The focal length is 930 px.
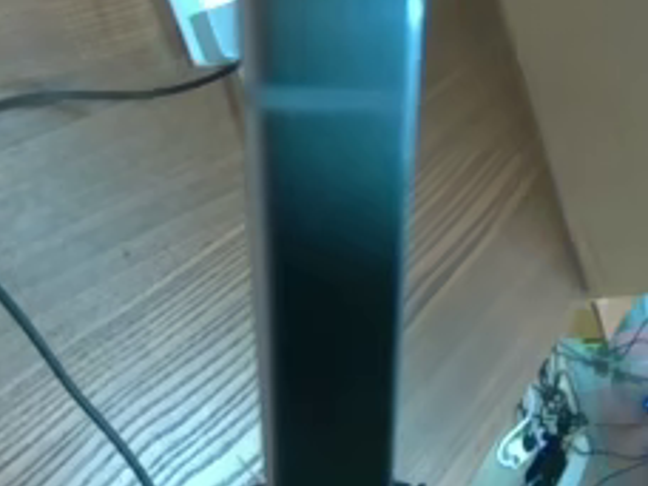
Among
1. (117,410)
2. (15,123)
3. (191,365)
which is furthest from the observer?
(191,365)

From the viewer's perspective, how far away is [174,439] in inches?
19.39

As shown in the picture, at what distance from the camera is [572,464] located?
267.9cm

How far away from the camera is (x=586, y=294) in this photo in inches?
37.22

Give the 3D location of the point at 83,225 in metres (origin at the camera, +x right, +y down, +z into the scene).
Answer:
(-0.120, -0.009, 0.461)

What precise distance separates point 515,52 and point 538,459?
1.927m

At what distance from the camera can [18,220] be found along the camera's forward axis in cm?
43.2

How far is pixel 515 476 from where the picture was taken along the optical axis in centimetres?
247.6

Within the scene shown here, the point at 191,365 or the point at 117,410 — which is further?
the point at 191,365

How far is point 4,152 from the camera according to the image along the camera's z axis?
0.430 meters

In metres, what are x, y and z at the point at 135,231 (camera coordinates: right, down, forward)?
(-0.099, -0.006, 0.487)

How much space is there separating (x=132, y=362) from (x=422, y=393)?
27.3 centimetres

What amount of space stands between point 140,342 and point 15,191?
0.103 meters

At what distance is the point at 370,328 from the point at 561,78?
0.857 meters

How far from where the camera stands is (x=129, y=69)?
19.52 inches

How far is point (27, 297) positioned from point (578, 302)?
63.7 cm

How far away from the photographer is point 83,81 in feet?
1.545

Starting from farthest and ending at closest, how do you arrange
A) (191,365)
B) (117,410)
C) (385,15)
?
(191,365)
(117,410)
(385,15)

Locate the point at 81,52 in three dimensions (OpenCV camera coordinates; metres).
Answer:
(-0.125, -0.098, 0.473)

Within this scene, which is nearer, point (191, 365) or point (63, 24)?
point (63, 24)

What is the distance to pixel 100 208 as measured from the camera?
18.57 inches

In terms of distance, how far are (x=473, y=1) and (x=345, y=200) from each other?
2.678 feet
